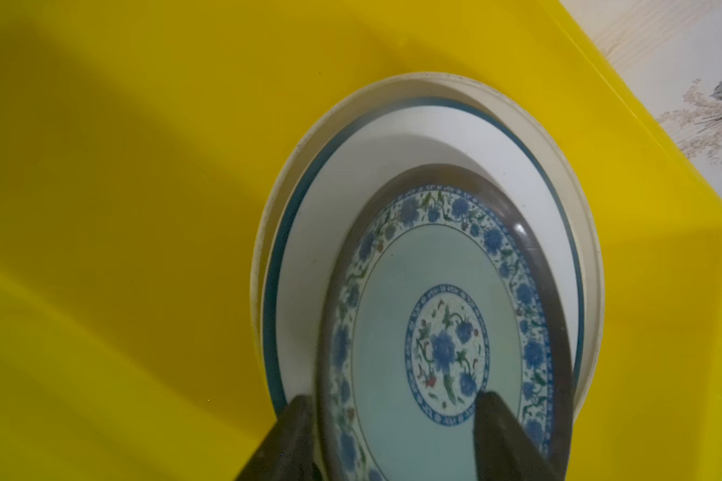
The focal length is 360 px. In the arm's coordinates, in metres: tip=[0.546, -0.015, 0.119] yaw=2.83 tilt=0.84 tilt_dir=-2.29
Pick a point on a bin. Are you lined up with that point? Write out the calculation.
Bin: at (112, 114)
Going straight down, the gripper lands at: (311, 371)
Error right in the image ~ -0.101 m
Error up in the image ~ 0.109 m
Image right, in the arm's axes = (cos(yaw), sin(yaw)) = (cos(2.83), sin(2.83)) = (-0.952, 0.307)
Image up, in the arm's axes = (-sin(yaw), cos(yaw)) = (-0.307, -0.952)
Move = error right * image right + error up * image up = -0.101 * (-0.952, 0.307) + 0.109 * (-0.307, -0.952) = (0.063, -0.135) m
Goal = tip + move = (0.546, -0.015) + (0.063, -0.135) = (0.609, -0.150) m
Distance to move = sqrt(0.063**2 + (-0.135)**2) = 0.149 m
Lined up (within 0.02 m)? 0.149 >= 0.02, so no
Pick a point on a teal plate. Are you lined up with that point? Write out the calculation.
Teal plate: at (436, 336)
Going straight down, the gripper lands at: (311, 371)
Error right in the image ~ 0.046 m
Error up in the image ~ 0.016 m
Image right, in the arm's axes = (cos(yaw), sin(yaw)) = (cos(2.83), sin(2.83)) = (-0.952, 0.307)
Image up, in the arm's axes = (-sin(yaw), cos(yaw)) = (-0.307, -0.952)
Move = error right * image right + error up * image up = 0.046 * (-0.952, 0.307) + 0.016 * (-0.307, -0.952) = (-0.049, -0.001) m
Goal = tip + move = (0.546, -0.015) + (-0.049, -0.001) = (0.497, -0.016) m
Distance to move = sqrt((-0.049)**2 + (-0.001)**2) = 0.049 m
Lined up (within 0.02 m)? 0.049 >= 0.02, so no
